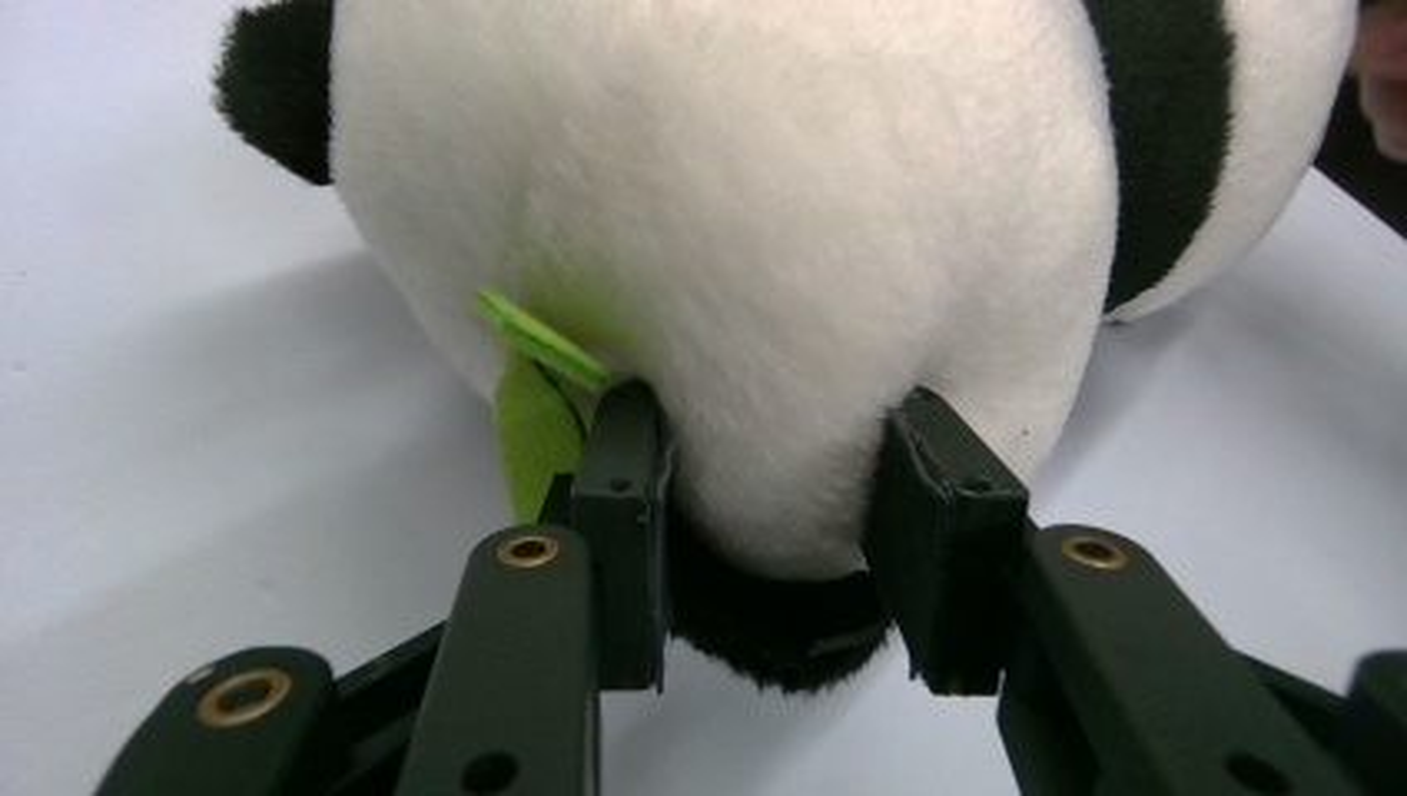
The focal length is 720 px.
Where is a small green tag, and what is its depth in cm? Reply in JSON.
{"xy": [525, 333], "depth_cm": 9.5}
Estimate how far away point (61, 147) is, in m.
0.153
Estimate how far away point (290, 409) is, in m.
0.140
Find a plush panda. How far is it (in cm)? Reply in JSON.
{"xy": [824, 203], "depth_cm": 9.3}
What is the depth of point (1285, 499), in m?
0.242
